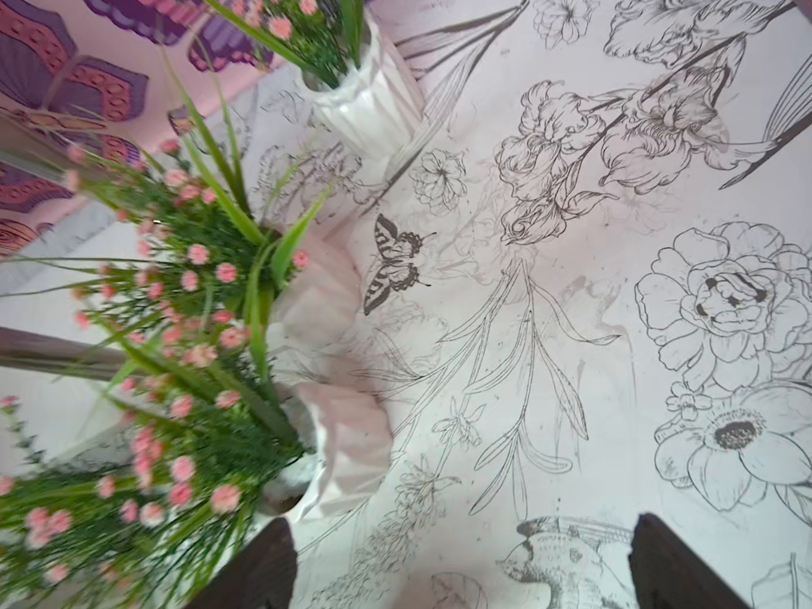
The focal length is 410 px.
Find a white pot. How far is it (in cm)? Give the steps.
Pixel: (373, 111)
Edges: (327, 126), (406, 64)
Size in the image = √((406 - 327)² + (126 - 64)²) = 100 px
Actual size ≈ 8.6 cm
Depth = focal length × actual size / size in the image = 410 × 8.6 / 100 = 35.3 cm
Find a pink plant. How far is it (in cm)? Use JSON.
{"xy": [225, 496], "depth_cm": 18.3}
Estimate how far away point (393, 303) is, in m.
0.359
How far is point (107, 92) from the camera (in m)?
0.498
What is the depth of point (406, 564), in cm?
30.3
